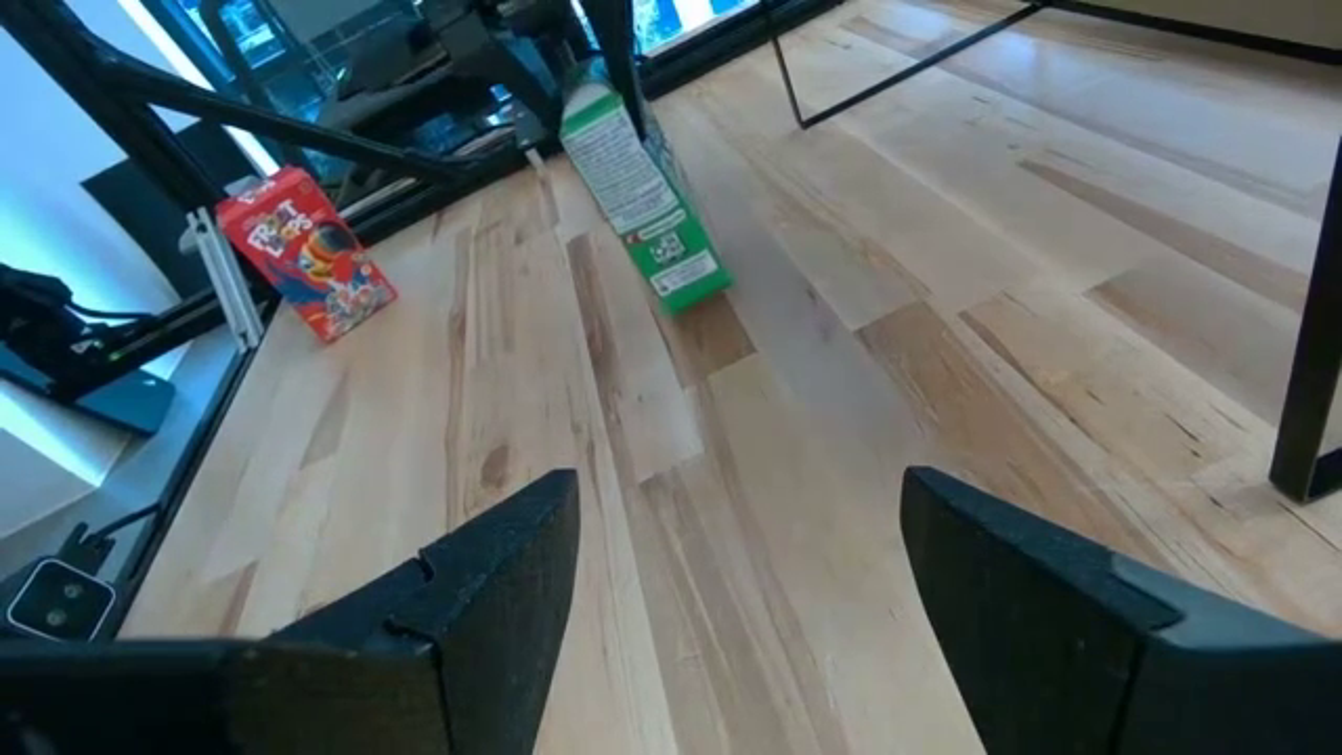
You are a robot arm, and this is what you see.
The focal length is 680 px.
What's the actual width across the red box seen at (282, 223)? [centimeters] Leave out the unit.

7.1

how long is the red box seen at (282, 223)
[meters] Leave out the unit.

0.128

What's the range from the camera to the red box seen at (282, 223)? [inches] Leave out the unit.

20.6

